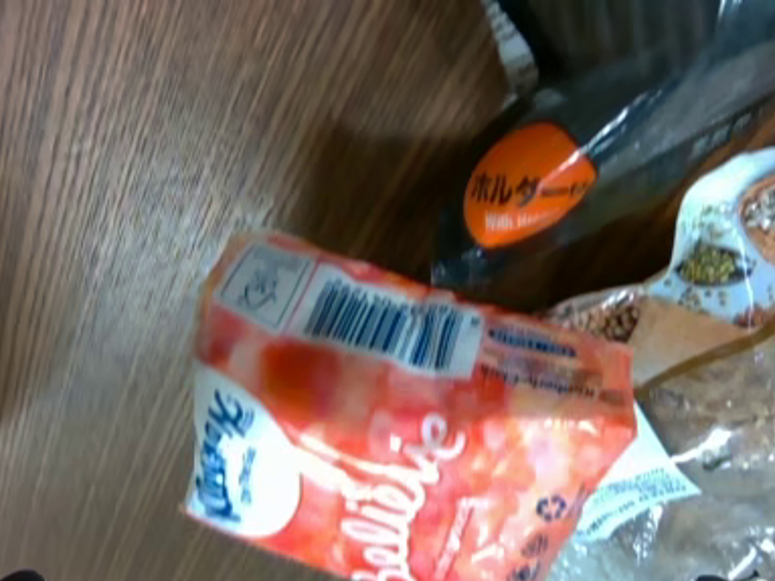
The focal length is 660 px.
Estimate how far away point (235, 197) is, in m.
0.137
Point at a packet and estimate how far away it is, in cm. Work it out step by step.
Location: (417, 418)
Edge pixels: (195, 368), (586, 495)
Size in pixels = sqrt((586 - 195)**2 + (495 - 368)**2) = 411 px
Real size ~ 6.6 cm
Distance from the camera = focal length * real size / size in pixels = 660 * 6.6 / 411 = 10.6 cm
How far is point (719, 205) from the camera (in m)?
0.112
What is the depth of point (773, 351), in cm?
12.1
